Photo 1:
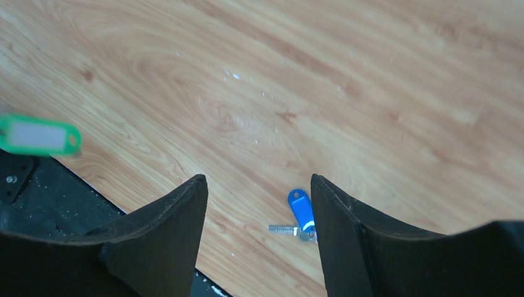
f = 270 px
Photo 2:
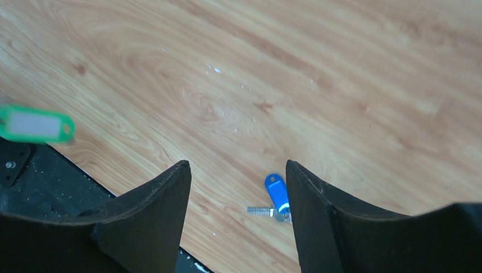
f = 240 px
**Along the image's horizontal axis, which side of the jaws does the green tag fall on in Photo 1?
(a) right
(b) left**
b

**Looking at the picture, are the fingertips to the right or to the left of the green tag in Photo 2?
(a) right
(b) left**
a

